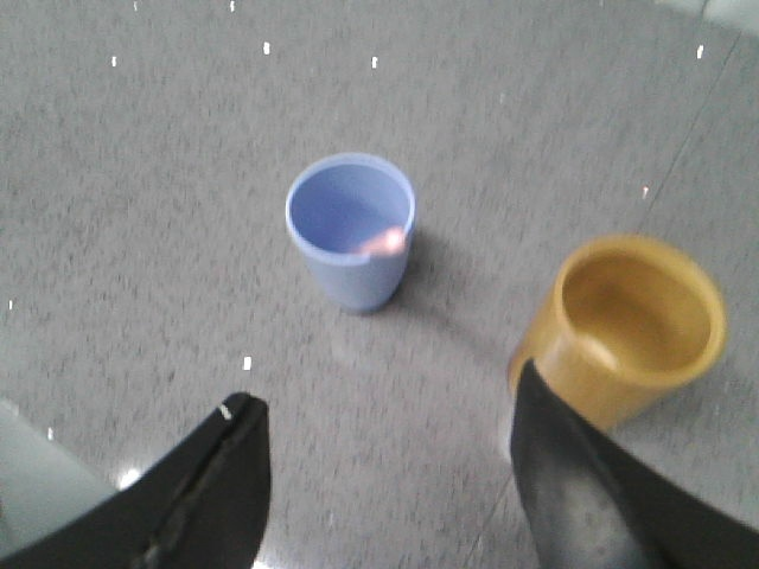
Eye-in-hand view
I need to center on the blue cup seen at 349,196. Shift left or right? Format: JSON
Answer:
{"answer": "left"}
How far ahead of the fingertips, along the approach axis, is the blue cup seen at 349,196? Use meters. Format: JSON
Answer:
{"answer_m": 0.285}
